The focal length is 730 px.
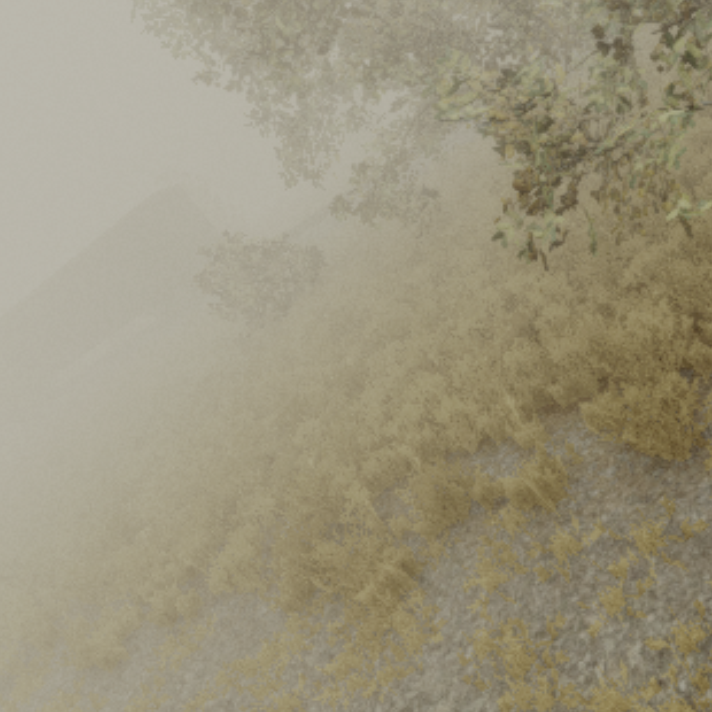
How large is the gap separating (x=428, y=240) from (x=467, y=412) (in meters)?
9.20

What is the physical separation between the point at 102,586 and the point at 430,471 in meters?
7.31

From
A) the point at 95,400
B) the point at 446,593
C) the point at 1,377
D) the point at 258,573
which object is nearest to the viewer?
the point at 446,593

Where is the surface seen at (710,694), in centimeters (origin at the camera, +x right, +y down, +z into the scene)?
(196, 181, 429)

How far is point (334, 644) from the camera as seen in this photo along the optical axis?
7.24m

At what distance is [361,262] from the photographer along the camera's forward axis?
59.6ft

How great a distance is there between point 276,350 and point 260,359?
0.40m

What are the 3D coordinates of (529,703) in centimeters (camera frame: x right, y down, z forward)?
(114, 218, 514)

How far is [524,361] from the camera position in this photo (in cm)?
795

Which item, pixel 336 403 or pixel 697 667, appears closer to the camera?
pixel 697 667

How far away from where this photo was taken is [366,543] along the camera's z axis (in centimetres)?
756

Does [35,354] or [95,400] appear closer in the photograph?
[95,400]

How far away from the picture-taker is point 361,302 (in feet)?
50.7

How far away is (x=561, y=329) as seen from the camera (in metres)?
7.94

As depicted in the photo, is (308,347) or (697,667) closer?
(697,667)

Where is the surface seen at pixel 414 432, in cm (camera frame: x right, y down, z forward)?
(71, 82, 876)

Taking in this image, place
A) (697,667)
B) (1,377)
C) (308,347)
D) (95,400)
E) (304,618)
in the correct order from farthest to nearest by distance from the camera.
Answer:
(1,377), (95,400), (308,347), (304,618), (697,667)

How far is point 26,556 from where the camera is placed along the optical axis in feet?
55.2

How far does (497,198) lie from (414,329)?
4.29 metres

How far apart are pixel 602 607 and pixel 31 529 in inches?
653

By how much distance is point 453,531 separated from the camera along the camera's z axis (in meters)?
7.26

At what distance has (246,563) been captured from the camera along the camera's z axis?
9.06m
